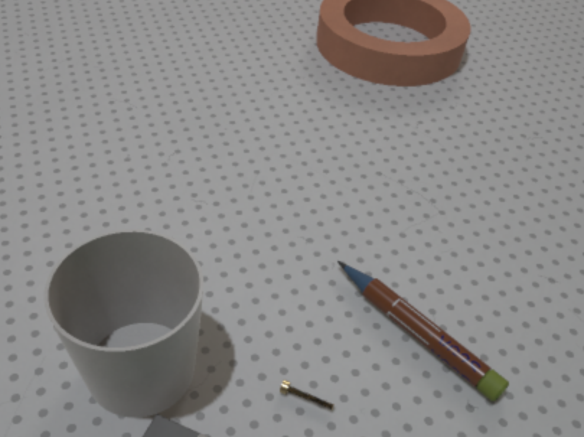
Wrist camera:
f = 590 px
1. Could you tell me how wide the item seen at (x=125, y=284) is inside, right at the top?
Around 0.053 meters.
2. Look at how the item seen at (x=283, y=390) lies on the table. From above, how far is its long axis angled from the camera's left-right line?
Around 22 deg.
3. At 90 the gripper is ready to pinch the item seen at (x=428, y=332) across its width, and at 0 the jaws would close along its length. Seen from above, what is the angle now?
Around 47 deg.
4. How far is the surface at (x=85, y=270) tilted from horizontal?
Around 85 deg.
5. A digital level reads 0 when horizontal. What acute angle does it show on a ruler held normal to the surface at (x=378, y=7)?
Around 0 deg.
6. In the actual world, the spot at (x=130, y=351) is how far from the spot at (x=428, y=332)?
Around 0.136 meters.
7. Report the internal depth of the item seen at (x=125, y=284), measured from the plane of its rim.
Around 0.054 meters.
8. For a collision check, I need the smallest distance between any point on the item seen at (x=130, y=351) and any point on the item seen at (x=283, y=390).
Around 0.037 meters.
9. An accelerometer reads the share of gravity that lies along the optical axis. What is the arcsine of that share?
Around 44 deg.
